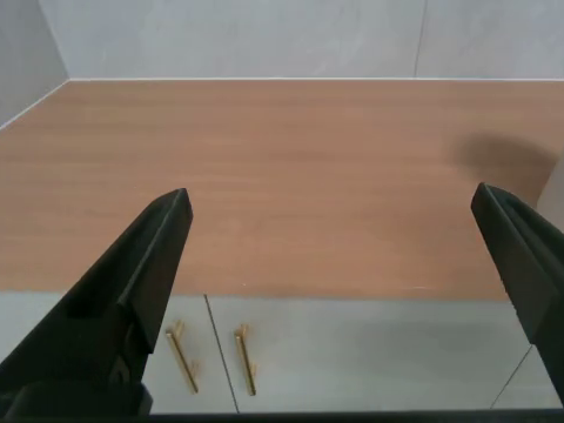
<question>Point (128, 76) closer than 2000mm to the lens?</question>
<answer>yes</answer>
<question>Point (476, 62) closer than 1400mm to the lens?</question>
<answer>yes</answer>
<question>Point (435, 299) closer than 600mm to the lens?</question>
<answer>yes</answer>
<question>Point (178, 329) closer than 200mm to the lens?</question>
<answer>no</answer>
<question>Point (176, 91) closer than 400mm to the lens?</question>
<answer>no</answer>
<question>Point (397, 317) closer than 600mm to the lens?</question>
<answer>yes</answer>
